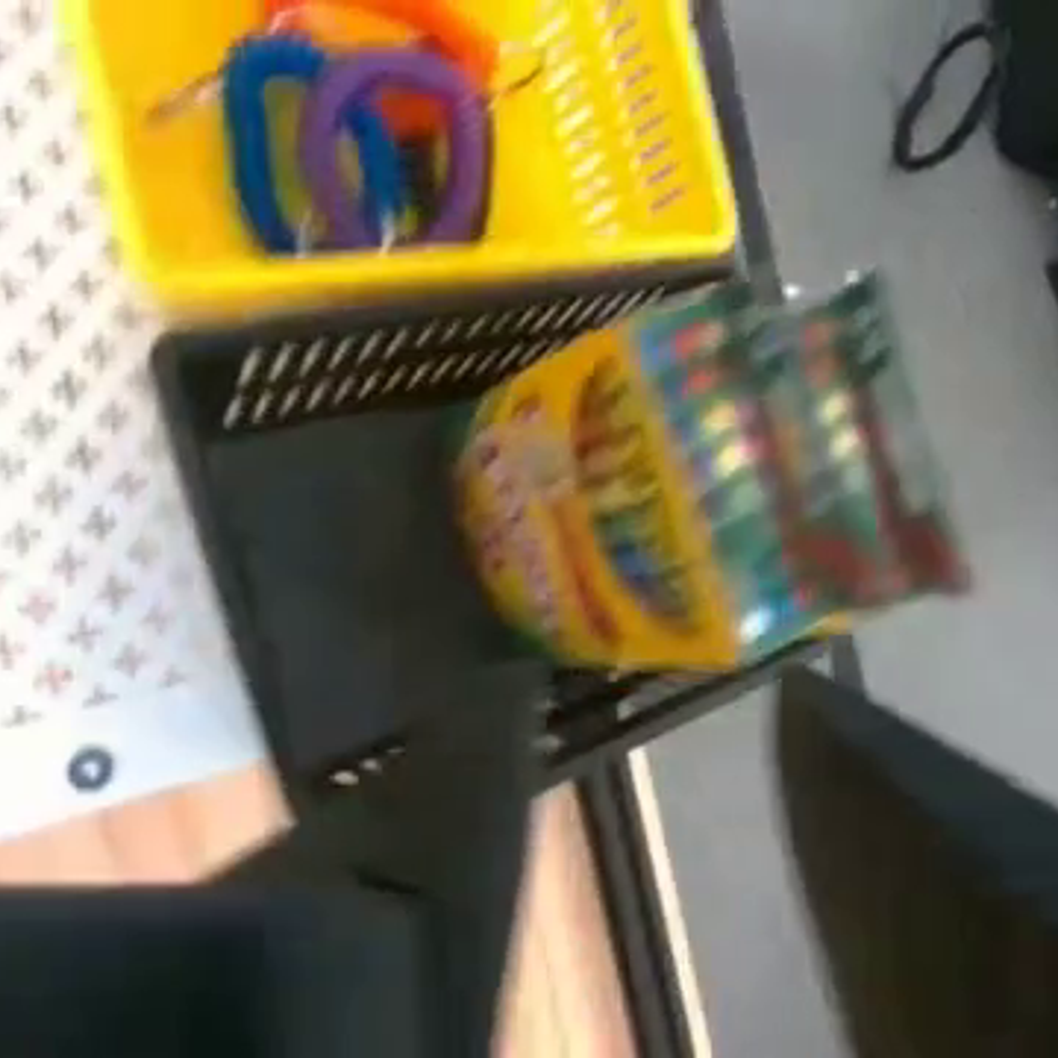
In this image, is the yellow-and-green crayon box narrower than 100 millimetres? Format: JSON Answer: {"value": true}
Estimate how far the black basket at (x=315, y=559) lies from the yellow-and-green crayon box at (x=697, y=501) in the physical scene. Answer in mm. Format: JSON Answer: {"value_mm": 105}
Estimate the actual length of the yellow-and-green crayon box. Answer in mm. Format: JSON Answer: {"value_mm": 114}
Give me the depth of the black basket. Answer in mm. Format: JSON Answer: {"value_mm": 241}
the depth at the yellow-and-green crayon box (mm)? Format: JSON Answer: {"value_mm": 189}
